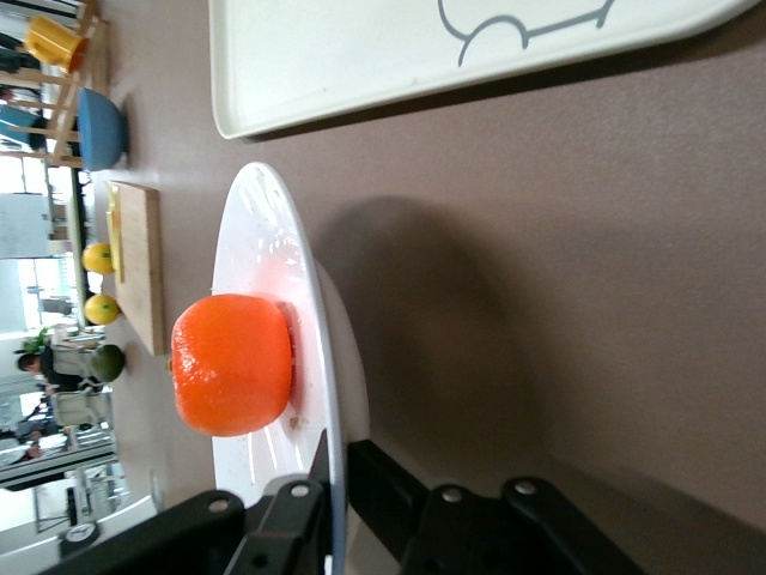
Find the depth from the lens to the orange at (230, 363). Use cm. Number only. 20.1
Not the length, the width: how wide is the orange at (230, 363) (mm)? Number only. 55
